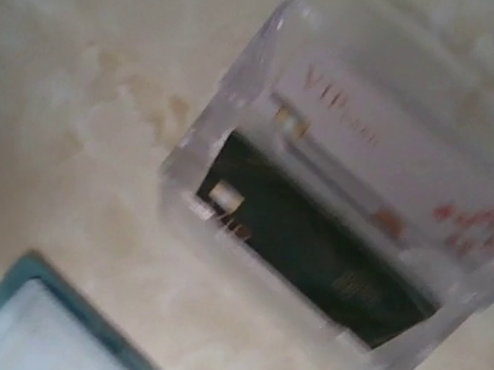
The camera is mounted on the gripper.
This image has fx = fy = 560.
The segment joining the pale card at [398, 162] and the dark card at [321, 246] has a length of 37 millimeters.
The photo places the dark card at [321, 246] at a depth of 181 millimeters.
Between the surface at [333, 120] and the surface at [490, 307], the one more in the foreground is the surface at [333, 120].
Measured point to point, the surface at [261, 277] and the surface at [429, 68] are 105 millimeters apart.
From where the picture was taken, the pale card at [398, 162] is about 168 millimeters away.
